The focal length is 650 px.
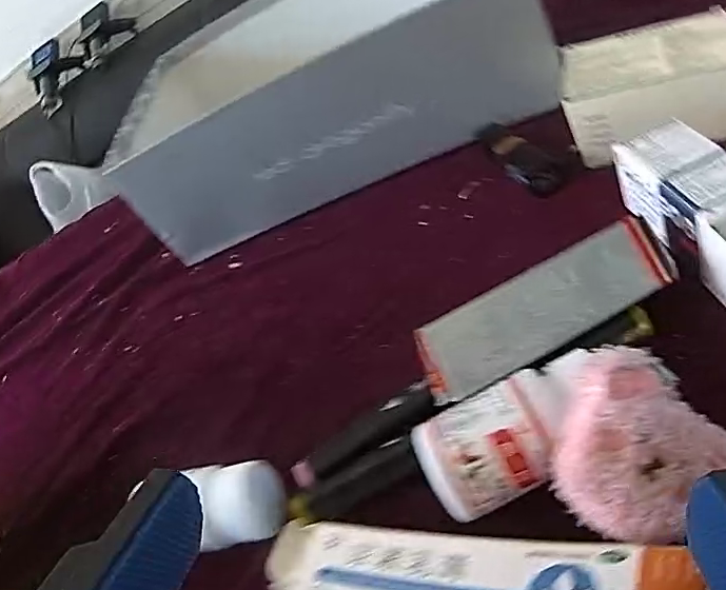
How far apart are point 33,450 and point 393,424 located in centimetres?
27.9

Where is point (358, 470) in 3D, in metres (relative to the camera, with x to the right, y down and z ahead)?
(-0.002, 0.062, 0.226)

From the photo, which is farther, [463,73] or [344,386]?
[463,73]

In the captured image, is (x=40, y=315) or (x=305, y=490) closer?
(x=305, y=490)

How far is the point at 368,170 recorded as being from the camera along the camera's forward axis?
0.400 meters

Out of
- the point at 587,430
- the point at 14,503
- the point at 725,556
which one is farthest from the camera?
the point at 14,503

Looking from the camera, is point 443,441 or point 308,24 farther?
point 308,24

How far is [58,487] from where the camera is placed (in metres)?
0.337

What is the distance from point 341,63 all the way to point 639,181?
17.8cm

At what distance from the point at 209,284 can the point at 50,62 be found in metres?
1.393

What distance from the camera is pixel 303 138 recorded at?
380 mm

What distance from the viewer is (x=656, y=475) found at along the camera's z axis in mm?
153

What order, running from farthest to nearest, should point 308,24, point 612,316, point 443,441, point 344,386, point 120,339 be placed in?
point 308,24 > point 120,339 > point 344,386 > point 612,316 > point 443,441

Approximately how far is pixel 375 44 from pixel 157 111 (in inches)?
8.92

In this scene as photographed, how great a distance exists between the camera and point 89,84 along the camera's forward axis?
145.0 cm

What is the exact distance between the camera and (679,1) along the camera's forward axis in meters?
0.406

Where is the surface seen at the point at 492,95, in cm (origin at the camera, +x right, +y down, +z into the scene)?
(7.4, -11.7, 36.4)

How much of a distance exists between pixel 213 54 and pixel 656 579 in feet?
1.664

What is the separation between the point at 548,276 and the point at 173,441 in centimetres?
20.4

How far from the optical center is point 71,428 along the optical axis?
1.234ft

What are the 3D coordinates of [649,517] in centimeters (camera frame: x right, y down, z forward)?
(7.4, 5.9, 15.2)

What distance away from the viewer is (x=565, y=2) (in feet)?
1.617

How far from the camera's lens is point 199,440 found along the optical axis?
30.6cm
